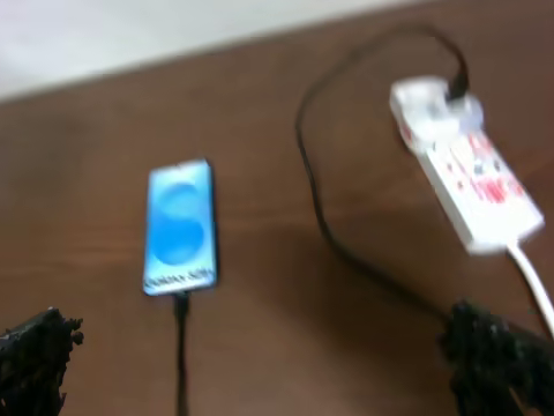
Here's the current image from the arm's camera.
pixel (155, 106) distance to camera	51.8 centimetres
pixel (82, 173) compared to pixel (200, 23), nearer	pixel (82, 173)
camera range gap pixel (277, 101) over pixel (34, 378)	41.1 centimetres
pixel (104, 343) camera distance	33.7 centimetres
